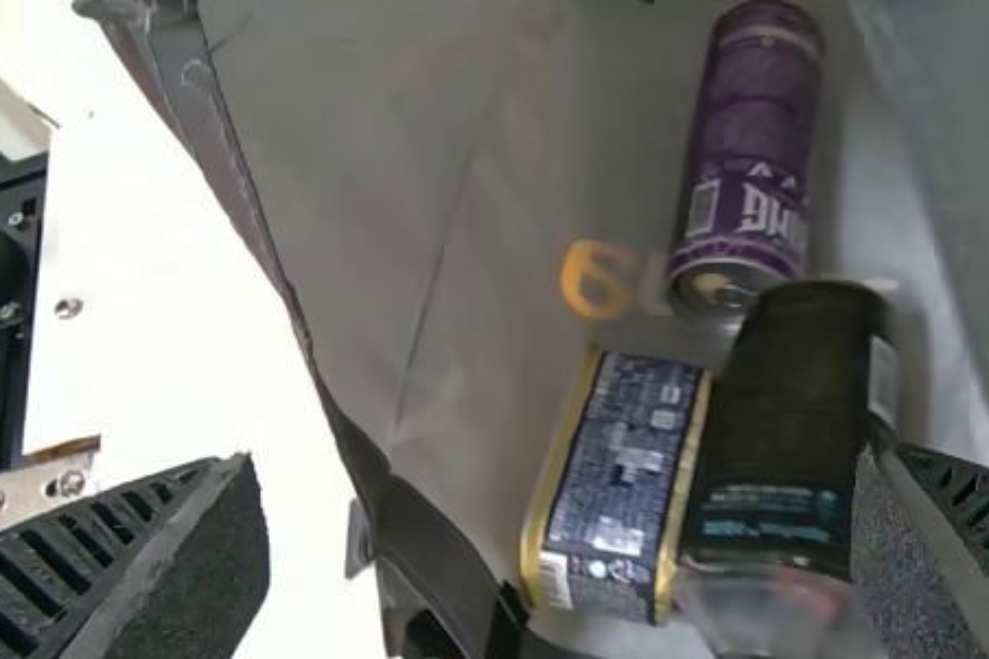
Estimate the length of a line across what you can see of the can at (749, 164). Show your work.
Physical span ≈ 5.1 cm
Edge pixels: (689, 154), (805, 174)
Span in pixels = sqrt((805 - 689)^2 + (174 - 154)^2) = 118 px
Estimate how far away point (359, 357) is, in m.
0.241
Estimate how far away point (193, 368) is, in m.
0.410
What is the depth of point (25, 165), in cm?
49.4
